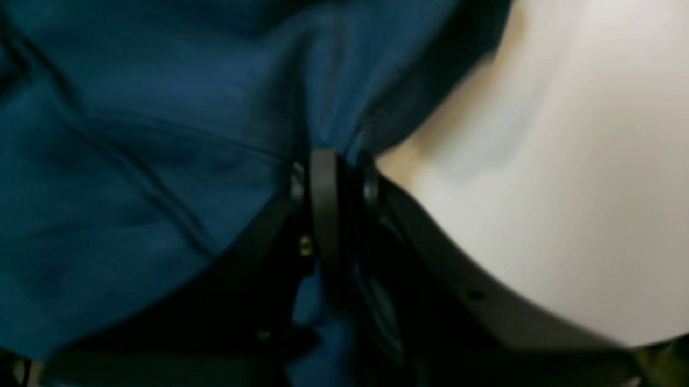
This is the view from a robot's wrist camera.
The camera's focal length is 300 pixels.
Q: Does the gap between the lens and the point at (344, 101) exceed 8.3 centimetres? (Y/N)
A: Y
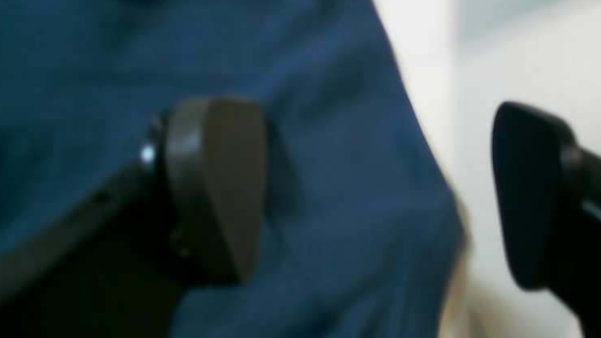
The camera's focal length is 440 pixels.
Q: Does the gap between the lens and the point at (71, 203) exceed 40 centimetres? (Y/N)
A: N
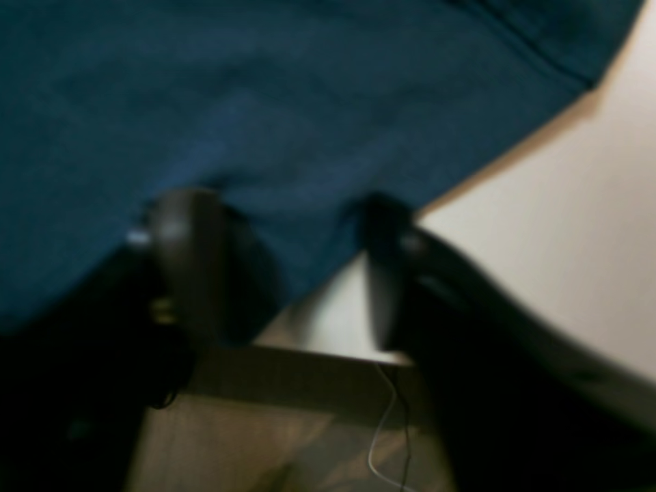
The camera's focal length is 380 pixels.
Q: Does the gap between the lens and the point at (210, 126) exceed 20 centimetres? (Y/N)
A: N
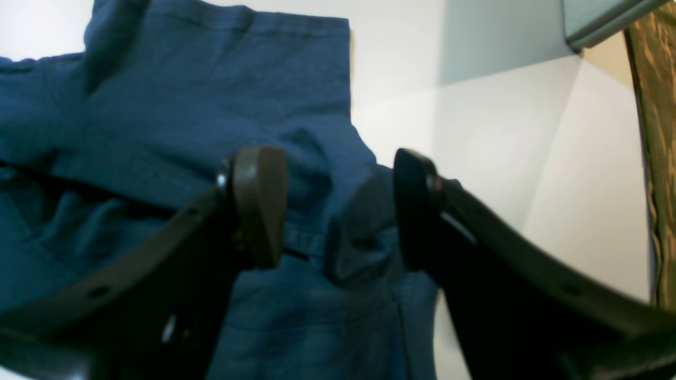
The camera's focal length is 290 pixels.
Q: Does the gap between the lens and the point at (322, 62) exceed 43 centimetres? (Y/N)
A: N
